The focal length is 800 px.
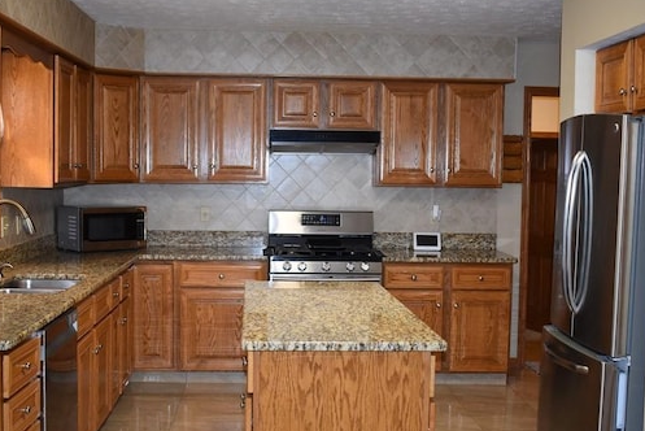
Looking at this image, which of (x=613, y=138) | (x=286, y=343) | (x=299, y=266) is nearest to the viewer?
(x=286, y=343)

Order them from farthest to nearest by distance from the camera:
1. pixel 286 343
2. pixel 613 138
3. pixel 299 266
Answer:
pixel 299 266, pixel 613 138, pixel 286 343

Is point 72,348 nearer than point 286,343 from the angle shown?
No

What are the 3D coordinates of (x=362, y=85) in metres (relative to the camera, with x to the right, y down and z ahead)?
(0.29, -0.93, 5.78)

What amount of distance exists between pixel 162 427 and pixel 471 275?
2368 mm

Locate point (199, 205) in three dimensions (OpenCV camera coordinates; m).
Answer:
(-0.94, -0.07, 6.08)

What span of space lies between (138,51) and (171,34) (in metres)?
0.26

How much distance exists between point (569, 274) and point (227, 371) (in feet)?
8.85

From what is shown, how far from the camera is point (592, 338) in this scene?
3.55 meters

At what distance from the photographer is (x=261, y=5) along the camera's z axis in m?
4.85

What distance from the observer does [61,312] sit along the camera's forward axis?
3.27 m

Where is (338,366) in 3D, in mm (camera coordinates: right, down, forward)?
(55, 531, 2816)

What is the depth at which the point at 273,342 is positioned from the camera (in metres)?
2.72

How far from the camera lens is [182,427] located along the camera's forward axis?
462 cm

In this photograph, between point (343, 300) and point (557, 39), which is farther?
point (557, 39)

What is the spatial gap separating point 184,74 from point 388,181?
1.63m

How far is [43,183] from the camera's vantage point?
4.47 m

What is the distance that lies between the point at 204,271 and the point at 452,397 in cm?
189

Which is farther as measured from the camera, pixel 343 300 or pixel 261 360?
pixel 343 300

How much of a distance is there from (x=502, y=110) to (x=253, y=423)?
371 cm

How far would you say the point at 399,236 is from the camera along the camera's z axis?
6182mm

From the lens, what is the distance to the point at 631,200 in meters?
3.38

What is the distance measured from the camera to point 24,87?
4436 mm
